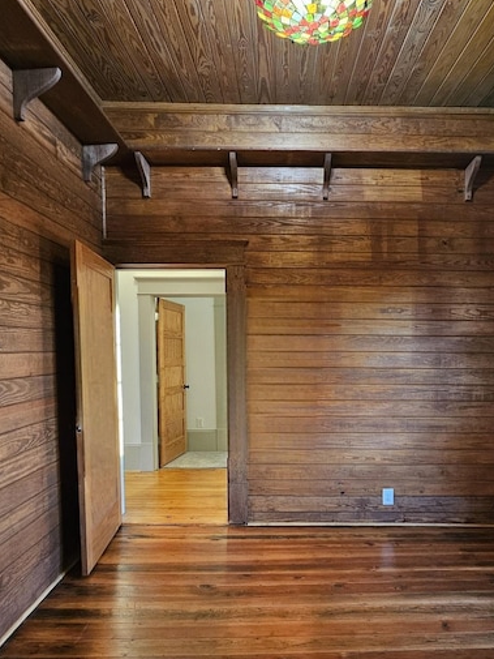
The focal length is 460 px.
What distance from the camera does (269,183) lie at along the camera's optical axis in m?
3.35

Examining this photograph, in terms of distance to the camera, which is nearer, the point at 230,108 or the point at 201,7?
the point at 201,7

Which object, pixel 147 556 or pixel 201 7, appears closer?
pixel 201 7

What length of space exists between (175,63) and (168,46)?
0.16 m

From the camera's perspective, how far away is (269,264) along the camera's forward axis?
3.34 meters

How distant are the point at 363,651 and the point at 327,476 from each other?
145cm

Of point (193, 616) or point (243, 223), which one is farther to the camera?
point (243, 223)

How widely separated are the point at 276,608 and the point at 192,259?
2.29m

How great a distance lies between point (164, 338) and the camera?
5.21 meters

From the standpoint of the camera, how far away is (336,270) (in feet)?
10.8

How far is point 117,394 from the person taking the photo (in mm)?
3282

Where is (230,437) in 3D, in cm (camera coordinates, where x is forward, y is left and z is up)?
(329, 11, -80)

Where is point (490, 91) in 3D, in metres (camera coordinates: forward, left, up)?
(2.87, -1.53, 1.46)

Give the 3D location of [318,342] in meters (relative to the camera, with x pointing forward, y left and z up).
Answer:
(3.29, -0.53, -0.11)

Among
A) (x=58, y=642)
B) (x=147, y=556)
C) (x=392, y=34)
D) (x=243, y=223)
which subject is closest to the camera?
(x=58, y=642)

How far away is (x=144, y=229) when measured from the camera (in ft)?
11.2

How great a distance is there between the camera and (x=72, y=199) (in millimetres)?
2973

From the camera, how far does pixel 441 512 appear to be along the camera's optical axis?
3123mm

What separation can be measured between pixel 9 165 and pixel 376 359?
2.43 meters

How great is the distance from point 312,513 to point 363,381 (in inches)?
40.5

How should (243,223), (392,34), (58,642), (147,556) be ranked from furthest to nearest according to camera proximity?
1. (243,223)
2. (147,556)
3. (392,34)
4. (58,642)

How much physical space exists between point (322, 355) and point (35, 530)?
2045mm

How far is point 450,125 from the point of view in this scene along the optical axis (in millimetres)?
3067
